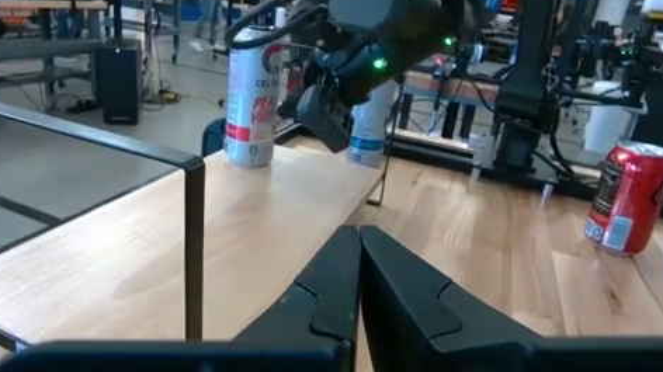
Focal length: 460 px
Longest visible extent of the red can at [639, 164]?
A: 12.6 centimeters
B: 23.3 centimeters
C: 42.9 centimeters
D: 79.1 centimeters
A
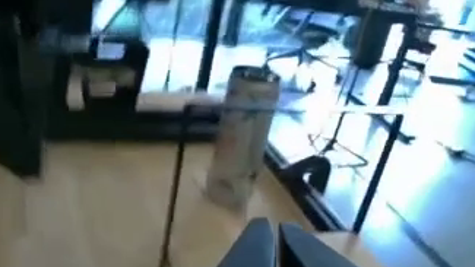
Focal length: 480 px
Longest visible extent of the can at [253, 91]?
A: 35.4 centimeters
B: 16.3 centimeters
B
